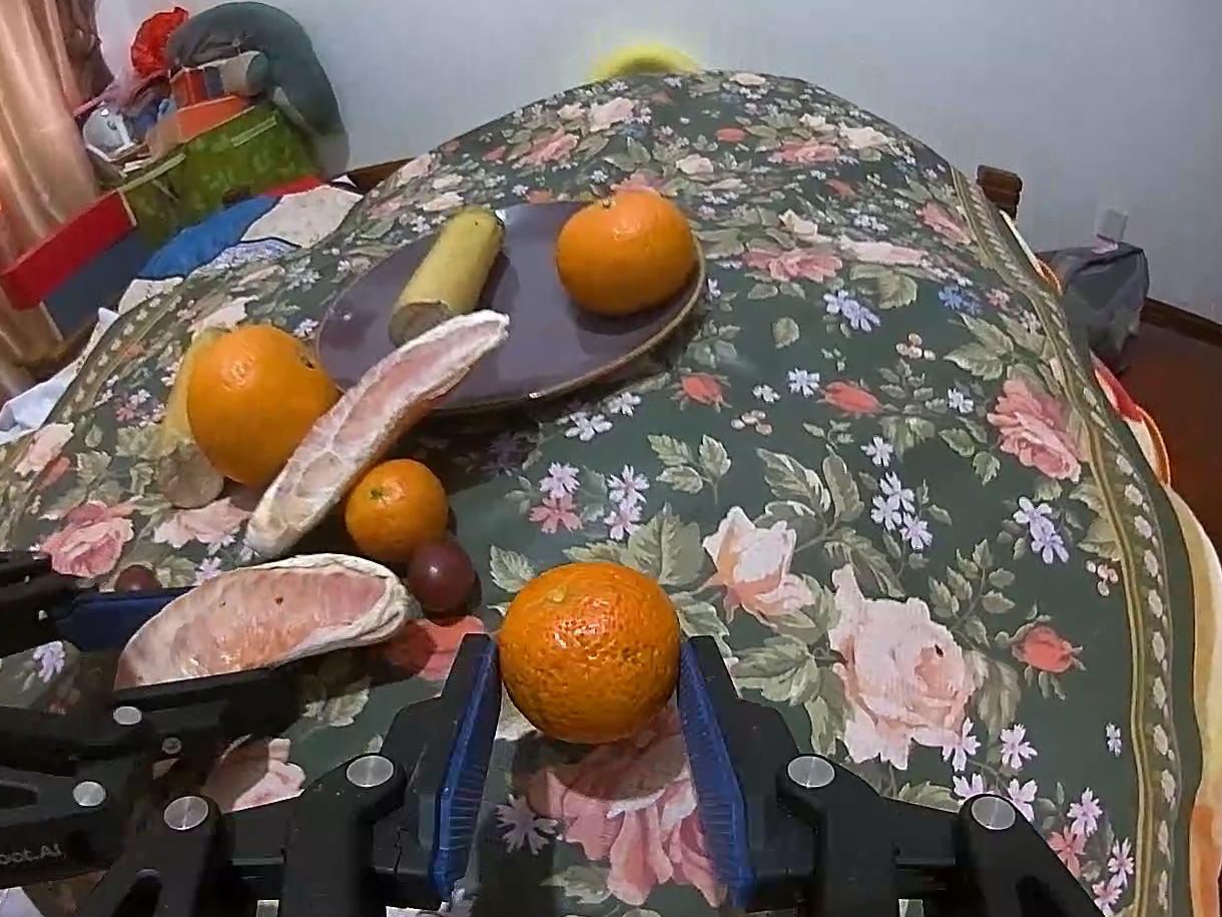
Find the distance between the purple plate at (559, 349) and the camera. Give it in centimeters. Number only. 26.6
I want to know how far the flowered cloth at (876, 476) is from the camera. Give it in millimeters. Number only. 200
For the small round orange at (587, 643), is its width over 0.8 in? Yes
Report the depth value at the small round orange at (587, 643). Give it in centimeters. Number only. 10.7
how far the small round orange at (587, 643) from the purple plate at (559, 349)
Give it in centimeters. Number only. 18.4
